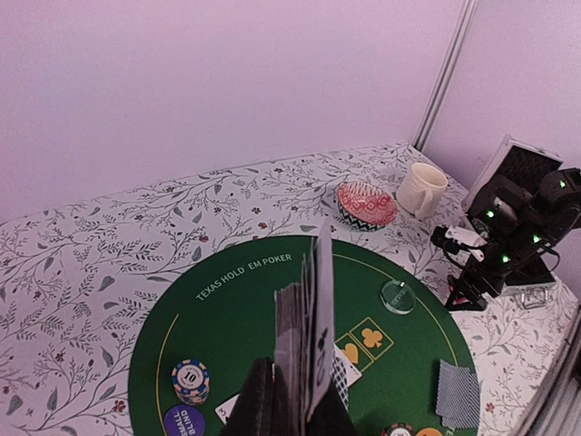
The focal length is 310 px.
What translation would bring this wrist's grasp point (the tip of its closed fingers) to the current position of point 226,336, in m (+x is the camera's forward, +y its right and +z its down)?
(0.279, -0.079, 0.105)

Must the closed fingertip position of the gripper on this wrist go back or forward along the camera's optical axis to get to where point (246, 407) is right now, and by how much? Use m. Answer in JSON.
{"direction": "back", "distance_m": 0.029}

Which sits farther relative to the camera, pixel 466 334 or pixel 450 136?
pixel 450 136

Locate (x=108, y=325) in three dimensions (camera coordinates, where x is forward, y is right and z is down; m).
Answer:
(0.345, -0.237, 0.147)

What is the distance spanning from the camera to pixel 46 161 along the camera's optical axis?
1.358 ft

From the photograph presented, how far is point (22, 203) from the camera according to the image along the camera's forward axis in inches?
16.67

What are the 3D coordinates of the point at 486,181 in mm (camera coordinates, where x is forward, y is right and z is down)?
(558, 416, -70)

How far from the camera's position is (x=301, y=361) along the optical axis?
0.292ft

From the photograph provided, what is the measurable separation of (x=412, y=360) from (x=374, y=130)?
617mm

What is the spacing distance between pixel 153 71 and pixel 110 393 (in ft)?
1.535

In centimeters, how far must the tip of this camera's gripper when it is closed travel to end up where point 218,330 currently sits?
31.3

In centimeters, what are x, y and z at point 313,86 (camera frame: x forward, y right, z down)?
(61.8, 5.4, -27.1)

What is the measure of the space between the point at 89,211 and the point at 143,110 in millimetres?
207

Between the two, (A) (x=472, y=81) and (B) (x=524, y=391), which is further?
(A) (x=472, y=81)

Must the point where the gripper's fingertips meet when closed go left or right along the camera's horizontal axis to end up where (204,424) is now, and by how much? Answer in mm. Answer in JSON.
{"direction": "left", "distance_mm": 92}

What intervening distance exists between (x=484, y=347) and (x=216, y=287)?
441mm

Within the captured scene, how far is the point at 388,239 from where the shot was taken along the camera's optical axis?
1.860 ft

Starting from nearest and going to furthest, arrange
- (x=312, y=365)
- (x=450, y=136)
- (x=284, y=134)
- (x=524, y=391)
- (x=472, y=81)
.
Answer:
(x=312, y=365) < (x=524, y=391) < (x=284, y=134) < (x=472, y=81) < (x=450, y=136)

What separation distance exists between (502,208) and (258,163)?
499mm

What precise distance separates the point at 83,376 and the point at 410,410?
0.414 m

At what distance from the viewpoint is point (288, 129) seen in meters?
0.662

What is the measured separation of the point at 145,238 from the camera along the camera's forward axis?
1.535ft

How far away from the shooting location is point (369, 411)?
12.65 inches

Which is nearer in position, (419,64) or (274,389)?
(274,389)

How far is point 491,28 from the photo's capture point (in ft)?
2.022

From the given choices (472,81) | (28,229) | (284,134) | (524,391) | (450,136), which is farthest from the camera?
(450,136)

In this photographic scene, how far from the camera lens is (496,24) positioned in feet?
1.971
